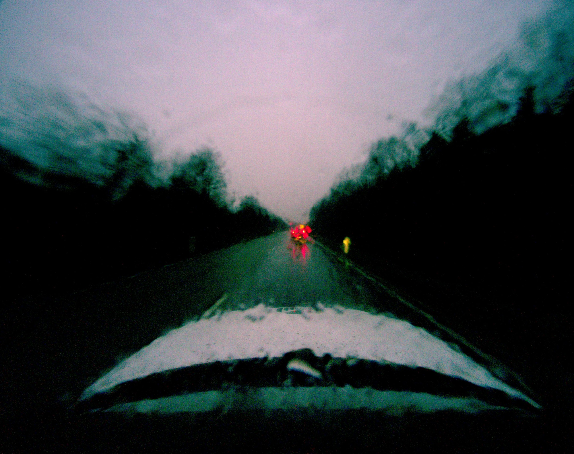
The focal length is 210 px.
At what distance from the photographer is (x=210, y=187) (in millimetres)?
34740

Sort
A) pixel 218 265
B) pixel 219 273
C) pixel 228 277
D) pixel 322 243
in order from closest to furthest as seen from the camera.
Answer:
pixel 228 277 → pixel 219 273 → pixel 218 265 → pixel 322 243

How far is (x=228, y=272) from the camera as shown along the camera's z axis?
7359 millimetres

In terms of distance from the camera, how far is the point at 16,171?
824 centimetres

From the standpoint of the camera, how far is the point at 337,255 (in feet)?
37.3

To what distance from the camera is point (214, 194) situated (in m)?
31.1

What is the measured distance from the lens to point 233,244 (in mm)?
19508

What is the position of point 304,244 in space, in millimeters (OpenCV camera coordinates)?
(1469, 1990, 22739)

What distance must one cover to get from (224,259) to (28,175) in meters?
8.22

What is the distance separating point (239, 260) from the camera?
10.4m

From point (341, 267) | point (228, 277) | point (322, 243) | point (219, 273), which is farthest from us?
point (322, 243)

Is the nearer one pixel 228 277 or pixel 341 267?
pixel 228 277

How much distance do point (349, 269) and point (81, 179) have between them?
14.9m

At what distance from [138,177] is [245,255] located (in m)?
10.5

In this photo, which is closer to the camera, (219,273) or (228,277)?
(228,277)

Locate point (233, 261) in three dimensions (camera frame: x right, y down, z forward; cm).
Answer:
(-271, 166, 1016)

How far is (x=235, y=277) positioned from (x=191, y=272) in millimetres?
2066

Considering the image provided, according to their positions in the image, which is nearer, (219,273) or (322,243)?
(219,273)

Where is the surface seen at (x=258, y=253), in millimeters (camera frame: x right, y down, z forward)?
(-1963, 1644, 12891)

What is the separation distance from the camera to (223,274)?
280 inches

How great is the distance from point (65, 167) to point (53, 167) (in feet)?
1.42

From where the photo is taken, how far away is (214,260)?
1030 centimetres

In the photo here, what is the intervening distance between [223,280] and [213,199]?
75.7 feet
